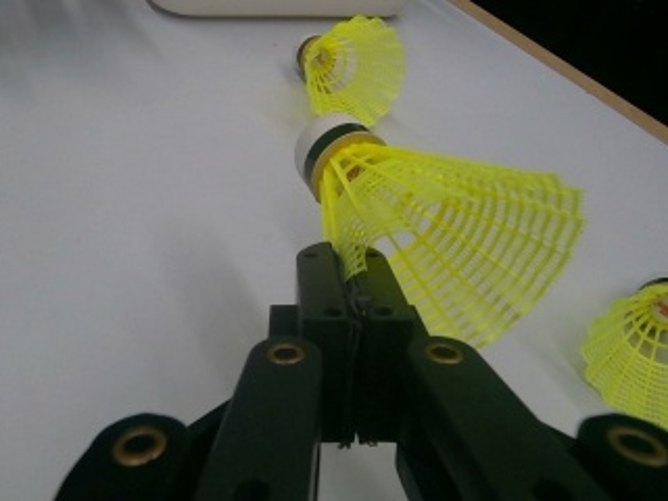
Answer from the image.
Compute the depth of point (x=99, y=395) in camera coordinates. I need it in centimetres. 14.6
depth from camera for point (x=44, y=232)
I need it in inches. 7.1
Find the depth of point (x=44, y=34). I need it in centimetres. 27.2
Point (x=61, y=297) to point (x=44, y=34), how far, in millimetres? 205
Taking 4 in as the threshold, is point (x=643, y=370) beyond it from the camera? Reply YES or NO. YES.
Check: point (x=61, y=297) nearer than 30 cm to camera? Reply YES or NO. YES.
